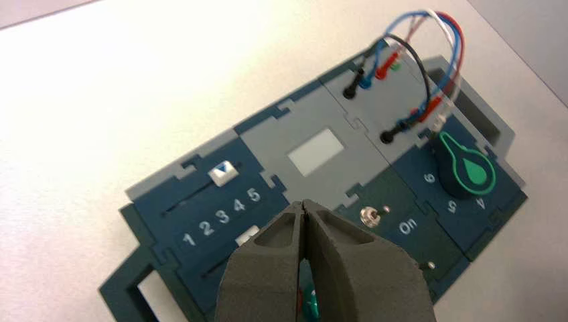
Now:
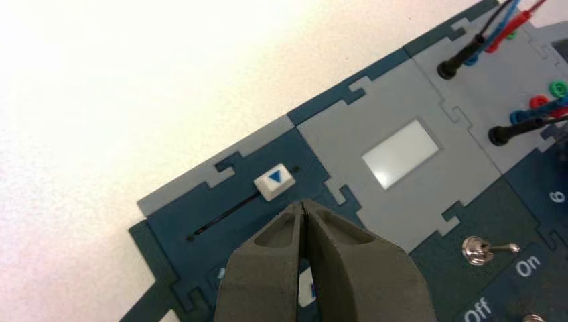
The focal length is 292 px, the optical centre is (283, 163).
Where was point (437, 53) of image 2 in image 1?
[341, 80]
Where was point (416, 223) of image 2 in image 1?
[326, 199]
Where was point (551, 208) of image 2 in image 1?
[425, 186]
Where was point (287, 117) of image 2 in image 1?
[231, 129]
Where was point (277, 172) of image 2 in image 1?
[224, 166]
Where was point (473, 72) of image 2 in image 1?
[368, 93]
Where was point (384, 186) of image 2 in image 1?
[304, 174]
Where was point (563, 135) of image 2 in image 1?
[433, 135]
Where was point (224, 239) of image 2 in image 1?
[187, 214]
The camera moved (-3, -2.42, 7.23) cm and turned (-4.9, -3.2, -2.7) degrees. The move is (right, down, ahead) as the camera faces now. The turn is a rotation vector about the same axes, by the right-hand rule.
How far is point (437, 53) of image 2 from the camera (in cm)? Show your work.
Same point in image 1: (341, 80)
Lens distortion: small
With the camera's turn undone = (341, 80) rotated by (4.9, 3.2, 2.7) degrees = (365, 54)
Shift in x = 365 - 437 = -72 px
Pixels from centre = 365 - 283 = 82 px
Depth = (focal length · move right - pixels from centre · move ahead) / shift = (292 · (-3) - 82 · 7.23) / (-72) = (-876 - 592.86) / (-72) = -1468.86 / (-72) = 20.4 cm
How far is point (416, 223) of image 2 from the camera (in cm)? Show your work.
Same point in image 1: (326, 199)
Lens distortion: small
With the camera's turn undone = (326, 199) rotated by (4.9, 3.2, 2.7) degrees = (341, 176)
Shift in x = 341 - 416 = -75 px
Pixels from centre = 341 - 283 = 58 px
Depth = (focal length · move right - pixels from centre · move ahead) / shift = (292 · (-3) - 58 · 7.23) / (-75) = (-876 - 419.34) / (-75) = -1295.34 / (-75) = 17.3 cm
